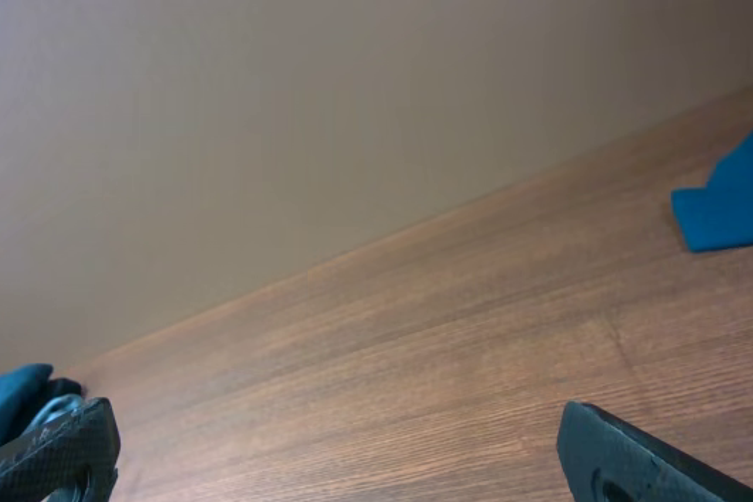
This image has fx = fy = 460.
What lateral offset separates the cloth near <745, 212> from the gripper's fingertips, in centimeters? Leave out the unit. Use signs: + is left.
-29.5
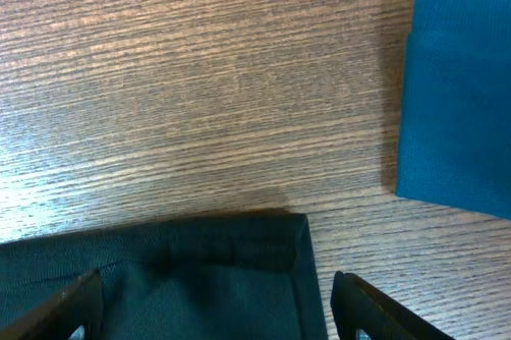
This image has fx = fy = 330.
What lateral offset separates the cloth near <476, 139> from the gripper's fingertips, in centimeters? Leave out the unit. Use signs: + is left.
-9.1
